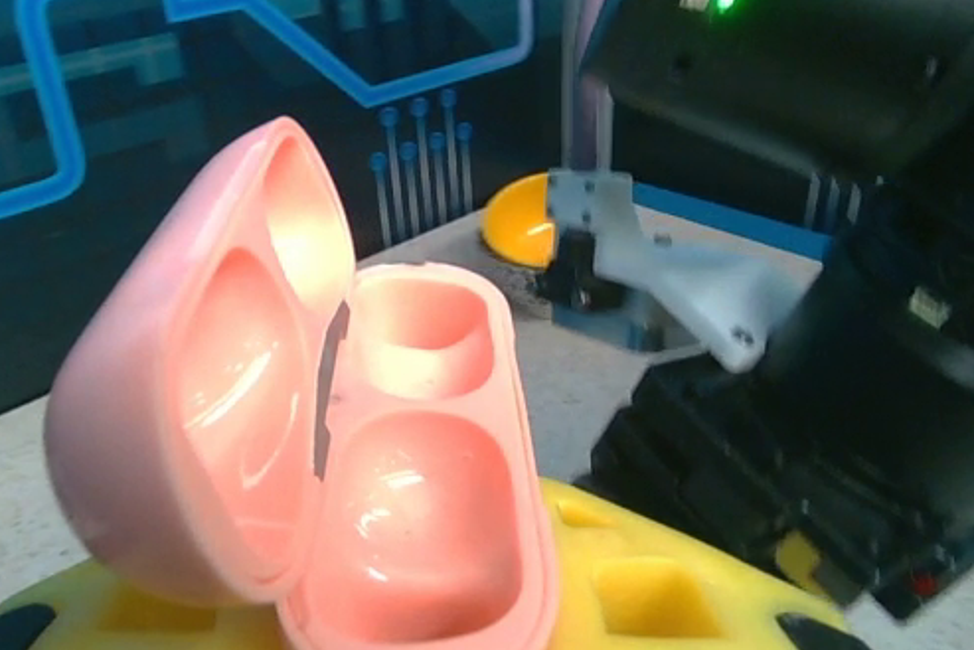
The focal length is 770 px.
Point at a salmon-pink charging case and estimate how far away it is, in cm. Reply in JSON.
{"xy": [376, 508], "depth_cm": 6.5}
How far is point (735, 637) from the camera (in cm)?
5.8
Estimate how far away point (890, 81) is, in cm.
12.4
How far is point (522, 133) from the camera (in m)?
0.838
